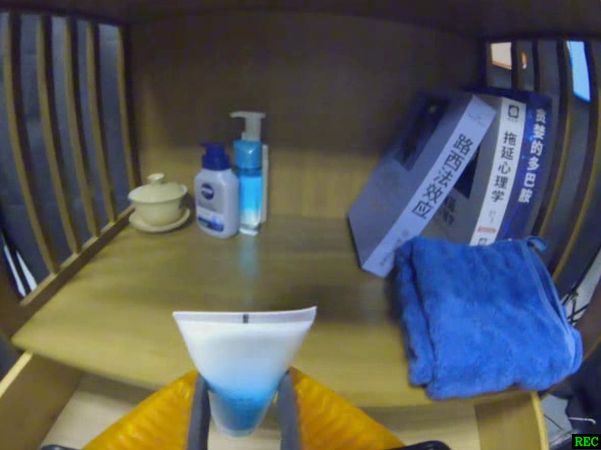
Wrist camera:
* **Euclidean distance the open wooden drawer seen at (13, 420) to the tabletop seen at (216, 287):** 0.277 metres
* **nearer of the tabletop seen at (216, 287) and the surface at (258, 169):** the tabletop seen at (216, 287)
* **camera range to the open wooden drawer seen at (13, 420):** 0.168 metres
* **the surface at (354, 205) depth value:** 0.508 metres
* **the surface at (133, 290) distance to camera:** 0.316 metres
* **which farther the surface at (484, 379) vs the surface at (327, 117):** the surface at (327, 117)
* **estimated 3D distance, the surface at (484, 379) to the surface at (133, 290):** 0.345 metres
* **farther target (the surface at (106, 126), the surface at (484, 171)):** the surface at (106, 126)
